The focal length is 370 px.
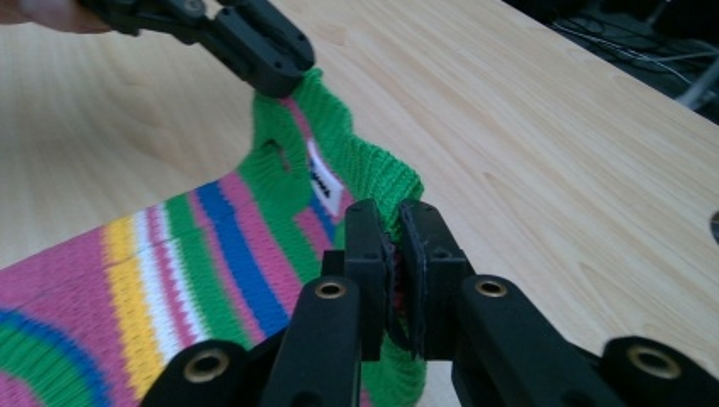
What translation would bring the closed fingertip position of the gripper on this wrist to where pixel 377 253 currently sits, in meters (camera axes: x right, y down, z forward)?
(-0.005, 0.004, -0.034)

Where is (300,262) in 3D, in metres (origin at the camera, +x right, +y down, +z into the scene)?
(-0.029, 0.030, 0.188)

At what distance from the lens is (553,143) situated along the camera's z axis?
25.6cm

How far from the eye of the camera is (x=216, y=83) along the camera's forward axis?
282mm

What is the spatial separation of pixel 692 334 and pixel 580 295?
0.053 metres

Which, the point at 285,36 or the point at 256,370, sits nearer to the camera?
the point at 256,370

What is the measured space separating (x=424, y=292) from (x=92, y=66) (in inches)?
13.38

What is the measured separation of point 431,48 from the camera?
322 millimetres

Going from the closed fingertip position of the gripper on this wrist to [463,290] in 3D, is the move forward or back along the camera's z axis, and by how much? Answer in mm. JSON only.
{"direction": "back", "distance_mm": 44}

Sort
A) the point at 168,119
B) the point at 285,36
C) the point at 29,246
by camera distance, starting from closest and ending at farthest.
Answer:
1. the point at 285,36
2. the point at 29,246
3. the point at 168,119

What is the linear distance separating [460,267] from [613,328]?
0.158 metres

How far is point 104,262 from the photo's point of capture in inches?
7.42

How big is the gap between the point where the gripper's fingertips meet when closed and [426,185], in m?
0.125

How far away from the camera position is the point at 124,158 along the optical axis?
0.236 metres

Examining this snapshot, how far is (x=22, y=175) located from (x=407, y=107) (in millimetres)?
254

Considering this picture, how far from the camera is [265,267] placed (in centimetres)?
18.9

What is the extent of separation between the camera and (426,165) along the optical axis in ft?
0.792

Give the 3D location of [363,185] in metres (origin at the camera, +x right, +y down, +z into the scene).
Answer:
(0.002, -0.006, 0.126)

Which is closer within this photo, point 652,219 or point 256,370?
point 256,370

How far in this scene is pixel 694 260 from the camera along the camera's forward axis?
205 mm

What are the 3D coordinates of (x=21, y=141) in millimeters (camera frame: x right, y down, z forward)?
(-224, -41, 243)

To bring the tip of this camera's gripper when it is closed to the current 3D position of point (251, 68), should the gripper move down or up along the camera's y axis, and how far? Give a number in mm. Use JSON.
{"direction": "up", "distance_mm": 64}

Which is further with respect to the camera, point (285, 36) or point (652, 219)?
point (652, 219)

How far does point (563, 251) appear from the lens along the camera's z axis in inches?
8.12

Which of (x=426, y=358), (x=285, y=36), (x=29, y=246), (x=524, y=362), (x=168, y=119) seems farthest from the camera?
(x=168, y=119)

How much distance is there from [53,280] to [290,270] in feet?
0.386

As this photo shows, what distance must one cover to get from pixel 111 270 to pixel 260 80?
12.4cm
